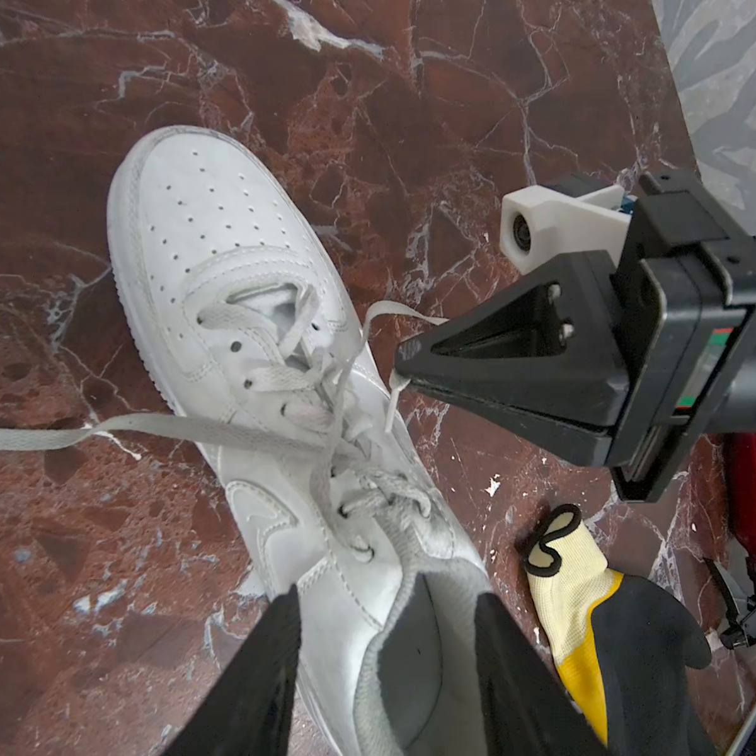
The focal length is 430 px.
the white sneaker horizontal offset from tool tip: 5 cm left
